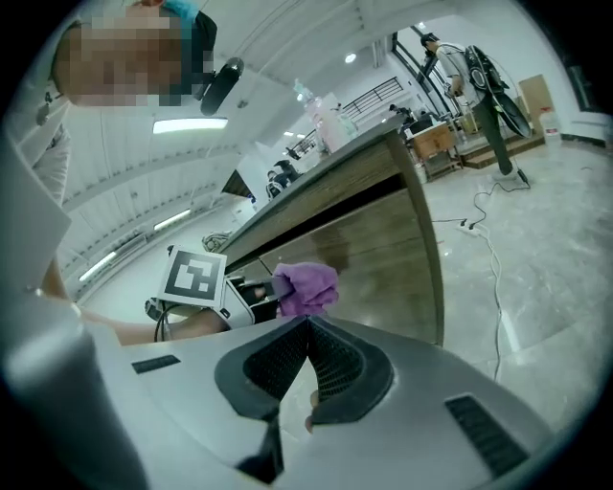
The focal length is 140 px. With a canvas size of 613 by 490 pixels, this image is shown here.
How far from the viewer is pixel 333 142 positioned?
24.4 centimetres

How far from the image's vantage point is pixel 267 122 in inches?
106.58

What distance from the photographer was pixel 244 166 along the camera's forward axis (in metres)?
3.349

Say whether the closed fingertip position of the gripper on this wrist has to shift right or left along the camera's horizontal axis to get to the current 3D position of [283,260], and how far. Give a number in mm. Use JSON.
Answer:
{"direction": "left", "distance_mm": 50}

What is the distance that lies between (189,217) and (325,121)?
5.686m

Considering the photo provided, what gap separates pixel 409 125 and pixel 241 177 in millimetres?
4030

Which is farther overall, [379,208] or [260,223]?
[260,223]

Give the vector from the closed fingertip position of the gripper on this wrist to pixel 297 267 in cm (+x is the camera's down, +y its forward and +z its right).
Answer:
(-1.7, 11.7, -0.9)

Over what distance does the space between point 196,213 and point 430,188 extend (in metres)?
6.266

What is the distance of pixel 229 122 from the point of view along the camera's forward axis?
6.801 ft

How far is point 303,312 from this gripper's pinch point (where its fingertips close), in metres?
0.135

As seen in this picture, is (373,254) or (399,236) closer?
(399,236)

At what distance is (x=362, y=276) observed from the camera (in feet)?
0.895

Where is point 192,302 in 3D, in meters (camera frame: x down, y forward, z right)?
(0.057, 0.113, -0.111)

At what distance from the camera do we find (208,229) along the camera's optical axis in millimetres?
4590

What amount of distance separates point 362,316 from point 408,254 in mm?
214

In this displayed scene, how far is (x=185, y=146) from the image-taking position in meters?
1.877

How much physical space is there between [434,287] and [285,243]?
1.028 ft

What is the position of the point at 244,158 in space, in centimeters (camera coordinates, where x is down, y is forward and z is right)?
(-218.8, 320.7, -159.3)

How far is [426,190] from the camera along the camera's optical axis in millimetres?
1599

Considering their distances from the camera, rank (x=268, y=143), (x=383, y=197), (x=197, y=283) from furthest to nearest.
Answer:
(x=268, y=143) → (x=383, y=197) → (x=197, y=283)

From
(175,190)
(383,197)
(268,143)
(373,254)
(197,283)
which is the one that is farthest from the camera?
(268,143)

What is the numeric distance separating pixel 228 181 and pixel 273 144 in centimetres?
180.9

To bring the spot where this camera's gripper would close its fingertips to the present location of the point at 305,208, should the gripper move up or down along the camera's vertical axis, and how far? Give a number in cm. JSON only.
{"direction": "up", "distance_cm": 11.5}

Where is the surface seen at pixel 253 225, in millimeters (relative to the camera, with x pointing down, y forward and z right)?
(-43, 320, -124)

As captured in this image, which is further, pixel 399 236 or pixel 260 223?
pixel 260 223

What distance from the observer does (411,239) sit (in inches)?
7.73
